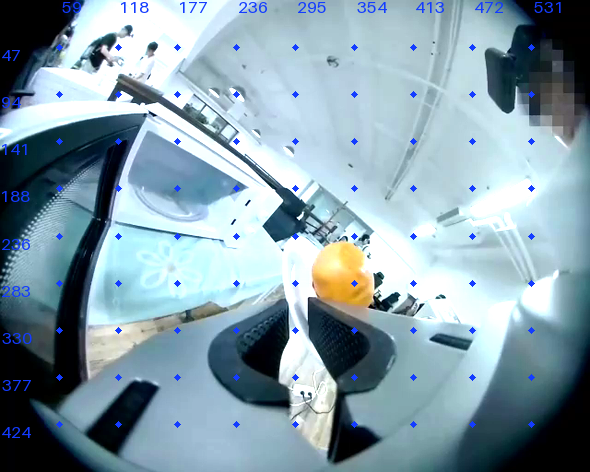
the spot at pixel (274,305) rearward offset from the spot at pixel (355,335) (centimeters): 3
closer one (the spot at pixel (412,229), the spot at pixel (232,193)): spot at pixel (232,193)
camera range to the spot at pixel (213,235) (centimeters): 41
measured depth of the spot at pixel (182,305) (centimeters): 24
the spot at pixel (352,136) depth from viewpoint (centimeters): 313
